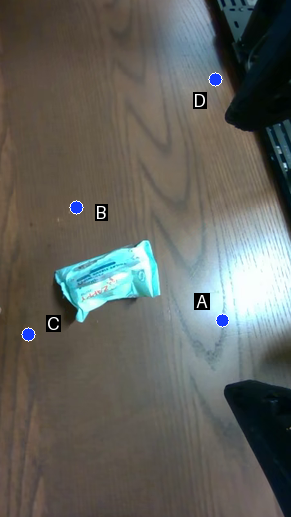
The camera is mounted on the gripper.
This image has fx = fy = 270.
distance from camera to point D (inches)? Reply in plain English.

It's 18.0 inches away.

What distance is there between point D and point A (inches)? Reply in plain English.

It comes to 16.0 inches.

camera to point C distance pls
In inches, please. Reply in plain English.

Point C sits about 12.6 inches away.

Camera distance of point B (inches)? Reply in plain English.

Depth: 14.5 inches.

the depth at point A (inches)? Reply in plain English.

Close to 13.8 inches.

